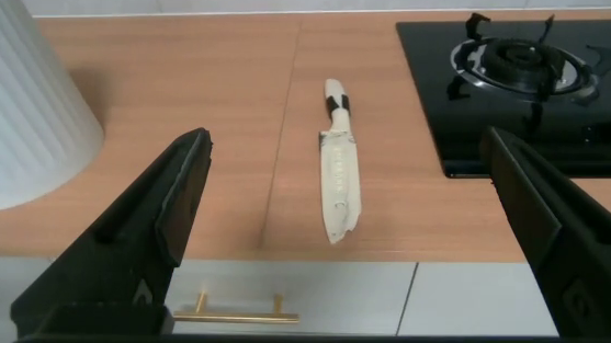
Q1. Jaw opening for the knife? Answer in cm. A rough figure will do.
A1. roughly 4 centimetres

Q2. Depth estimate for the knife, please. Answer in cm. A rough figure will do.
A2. Approximately 38 centimetres.

